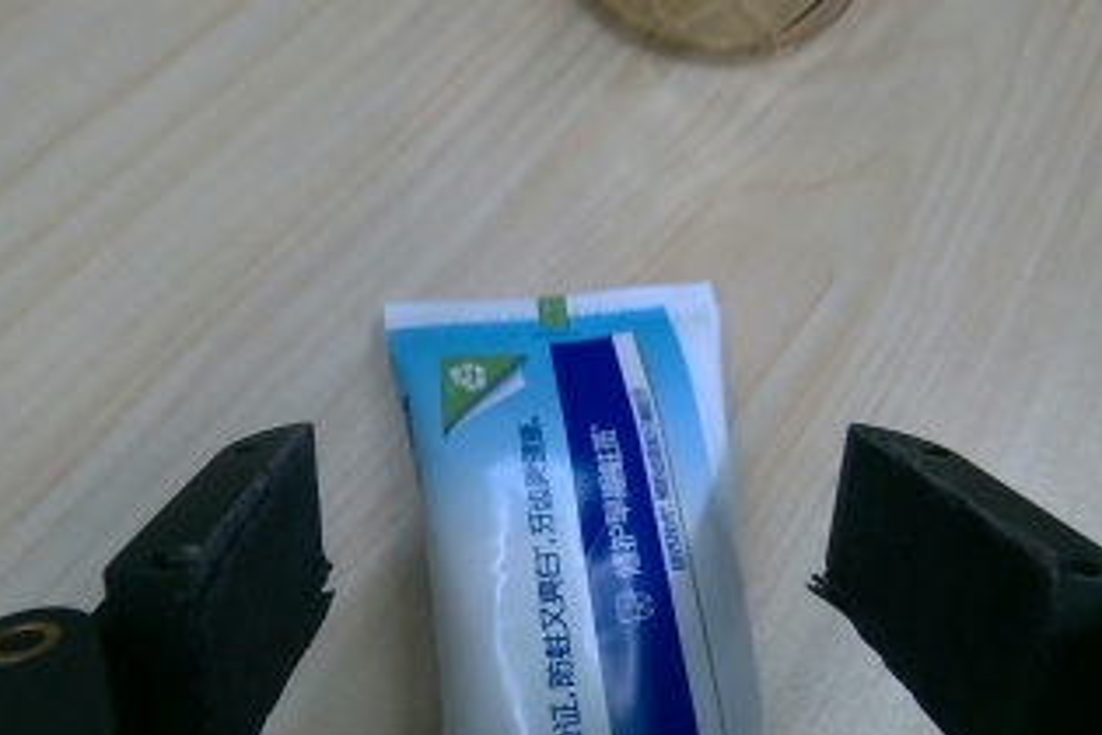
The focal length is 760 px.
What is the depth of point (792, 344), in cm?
14.0
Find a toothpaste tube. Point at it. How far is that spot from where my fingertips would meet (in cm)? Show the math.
Where the fingertips would meet: at (575, 470), depth ~ 11.4 cm
Toothpaste tube: at (564, 411), depth ~ 11.9 cm
Forward = object depth - fingertip depth = 11.9 - 11.4 = 0.5 cm
Right of the fingertips ~ -0.1 cm
Down from the fingertips ~ -0.9 cm
Distance = sqrt(forward**2 + right**2 + down**2) = sqrt(0.5**2 + (-0.1)**2 + (-0.9)**2) = 1.0 cm
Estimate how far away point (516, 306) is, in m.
0.136
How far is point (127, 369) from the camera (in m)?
0.136
